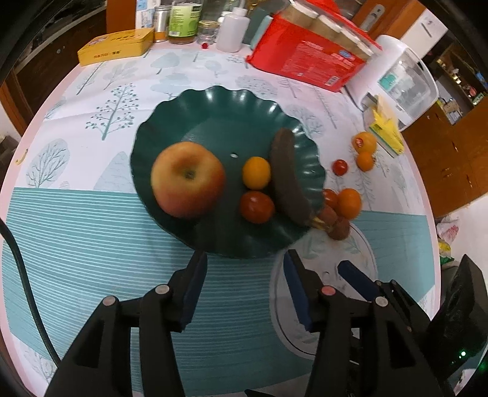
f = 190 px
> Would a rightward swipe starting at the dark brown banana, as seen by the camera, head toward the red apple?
no
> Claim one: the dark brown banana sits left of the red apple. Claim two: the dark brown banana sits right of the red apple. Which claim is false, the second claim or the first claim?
the first claim
